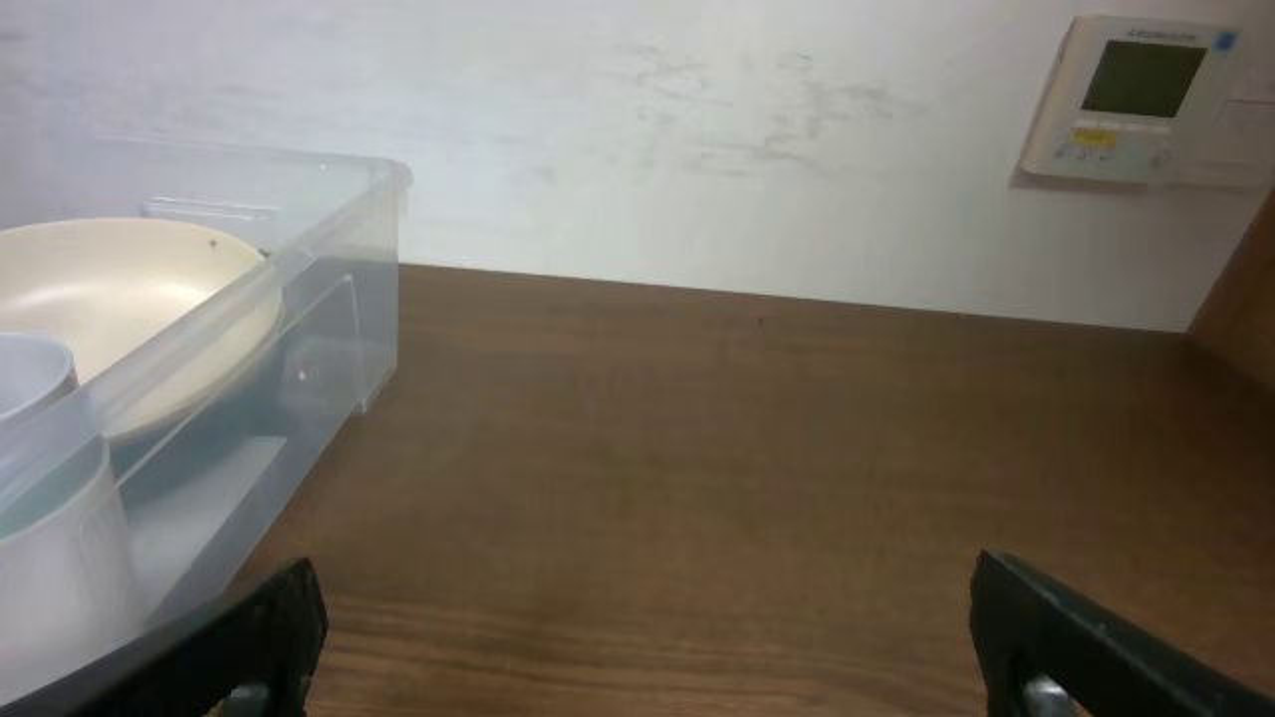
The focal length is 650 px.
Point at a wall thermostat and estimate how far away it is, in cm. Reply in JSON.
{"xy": [1130, 106], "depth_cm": 51.5}
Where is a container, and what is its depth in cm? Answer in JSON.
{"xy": [192, 486], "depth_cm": 24.2}
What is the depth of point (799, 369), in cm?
50.3
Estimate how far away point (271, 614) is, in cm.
8.5
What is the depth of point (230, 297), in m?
0.243
